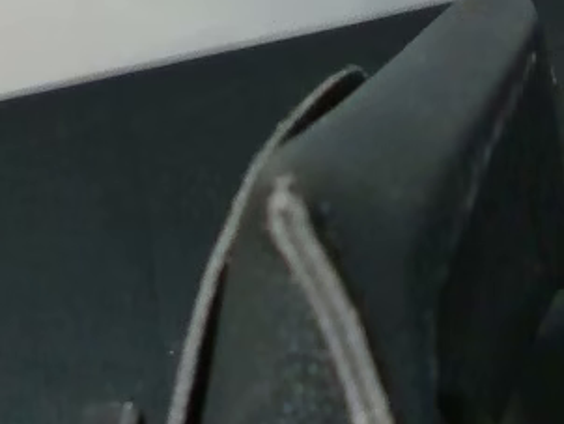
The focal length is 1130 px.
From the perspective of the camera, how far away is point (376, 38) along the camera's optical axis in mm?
357

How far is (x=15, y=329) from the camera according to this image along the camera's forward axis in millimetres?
319

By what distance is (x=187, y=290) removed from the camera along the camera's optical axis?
0.317 metres

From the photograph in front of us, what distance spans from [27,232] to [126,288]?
0.038m

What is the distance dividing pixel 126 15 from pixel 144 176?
0.052m

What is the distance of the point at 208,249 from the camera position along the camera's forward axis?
12.73 inches

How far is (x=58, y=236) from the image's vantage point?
0.334 meters

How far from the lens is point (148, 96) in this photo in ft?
1.172

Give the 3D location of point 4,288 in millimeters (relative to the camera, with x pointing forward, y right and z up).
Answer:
(327, -81, -22)

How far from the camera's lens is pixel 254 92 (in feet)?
1.151

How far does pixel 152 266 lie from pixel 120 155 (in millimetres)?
42

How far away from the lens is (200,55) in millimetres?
364

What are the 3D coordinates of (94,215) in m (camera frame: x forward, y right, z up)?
(0.335, -0.056, -0.001)

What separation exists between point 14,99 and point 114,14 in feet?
0.151

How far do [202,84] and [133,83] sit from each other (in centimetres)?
2.3

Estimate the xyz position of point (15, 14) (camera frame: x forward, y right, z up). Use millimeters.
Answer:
(344, -81, 61)

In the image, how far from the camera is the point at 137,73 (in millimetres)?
364
